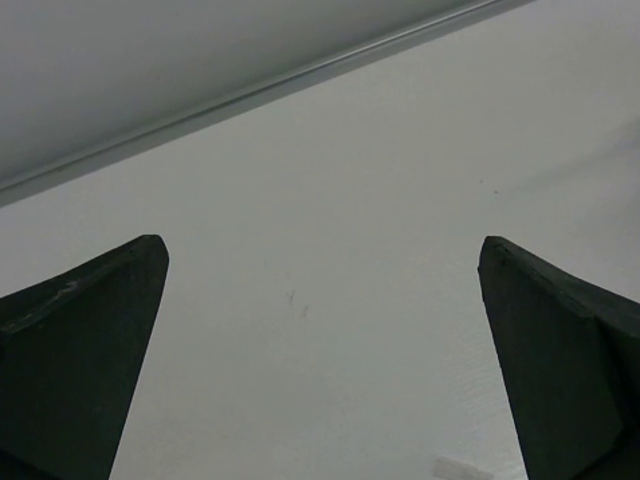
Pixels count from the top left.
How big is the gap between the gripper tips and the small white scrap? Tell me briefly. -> The gap between the jaw tips and the small white scrap is about 23.6 cm.
